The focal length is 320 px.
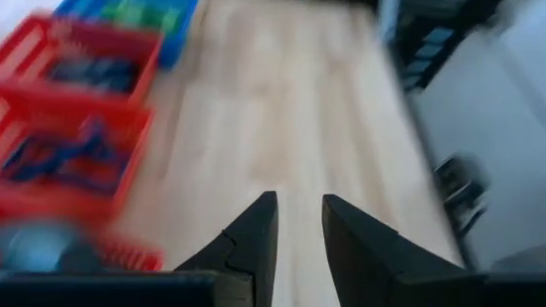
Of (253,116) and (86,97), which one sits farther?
(253,116)

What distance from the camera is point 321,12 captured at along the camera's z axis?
59.4cm

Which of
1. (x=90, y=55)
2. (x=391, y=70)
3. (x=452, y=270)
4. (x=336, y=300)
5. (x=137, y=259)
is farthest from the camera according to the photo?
(x=391, y=70)

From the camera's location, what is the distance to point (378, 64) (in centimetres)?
53.0

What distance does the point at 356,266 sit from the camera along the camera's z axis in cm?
7.5

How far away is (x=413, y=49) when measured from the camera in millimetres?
667

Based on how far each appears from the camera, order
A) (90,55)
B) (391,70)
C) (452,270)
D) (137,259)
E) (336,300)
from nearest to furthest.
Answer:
(452,270) < (137,259) < (336,300) < (90,55) < (391,70)

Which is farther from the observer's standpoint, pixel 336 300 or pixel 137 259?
pixel 336 300

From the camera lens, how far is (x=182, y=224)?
31.0 cm

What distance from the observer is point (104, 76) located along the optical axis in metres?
0.375

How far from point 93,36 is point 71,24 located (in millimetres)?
26

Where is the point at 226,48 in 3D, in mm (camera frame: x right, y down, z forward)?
(-70, -158, 480)

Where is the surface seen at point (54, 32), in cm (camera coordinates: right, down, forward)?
(-26.5, -14.7, 38.2)

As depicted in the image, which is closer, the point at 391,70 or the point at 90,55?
the point at 90,55

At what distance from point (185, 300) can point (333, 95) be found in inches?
17.62

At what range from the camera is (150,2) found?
0.460 meters

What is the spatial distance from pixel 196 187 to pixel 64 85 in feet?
0.654

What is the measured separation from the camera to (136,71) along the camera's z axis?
395mm

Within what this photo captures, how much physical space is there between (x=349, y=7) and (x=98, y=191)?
0.552m

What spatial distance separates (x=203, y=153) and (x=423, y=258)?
318 mm

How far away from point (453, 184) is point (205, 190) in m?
0.276

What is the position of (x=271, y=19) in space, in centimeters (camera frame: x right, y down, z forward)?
(-0.4, -23.0, 54.7)

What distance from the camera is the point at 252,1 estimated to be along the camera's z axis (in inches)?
22.46
